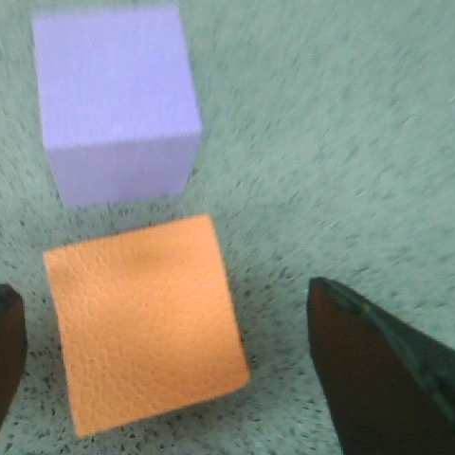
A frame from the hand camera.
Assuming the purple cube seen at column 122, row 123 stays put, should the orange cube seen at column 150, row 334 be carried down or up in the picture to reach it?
up
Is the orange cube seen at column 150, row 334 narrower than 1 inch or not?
no
